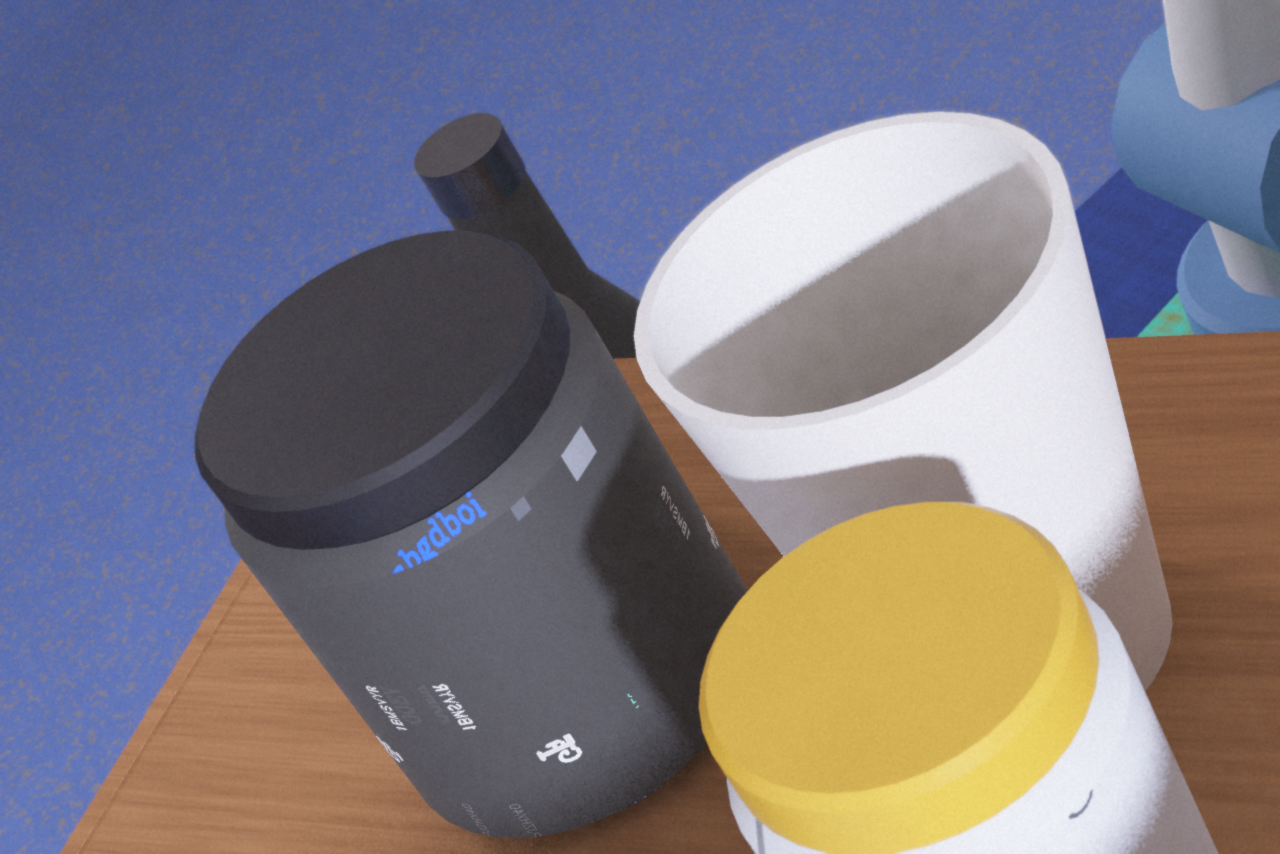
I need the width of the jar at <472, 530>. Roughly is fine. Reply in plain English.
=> Best guess: 3 inches.
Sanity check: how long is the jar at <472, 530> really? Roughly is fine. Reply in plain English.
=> I'd guess 5 inches.
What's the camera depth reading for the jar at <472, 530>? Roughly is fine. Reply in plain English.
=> Approximately 19 inches.
